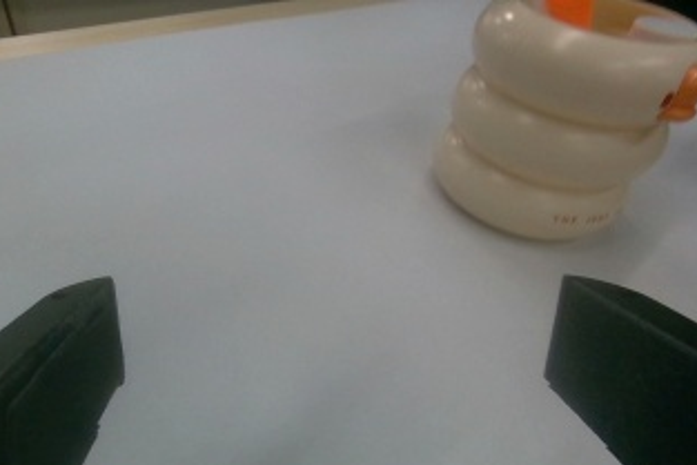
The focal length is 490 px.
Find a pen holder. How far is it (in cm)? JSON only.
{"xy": [577, 85], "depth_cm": 19.4}
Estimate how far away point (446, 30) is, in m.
0.49
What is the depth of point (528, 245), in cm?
25.0
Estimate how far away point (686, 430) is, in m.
0.07
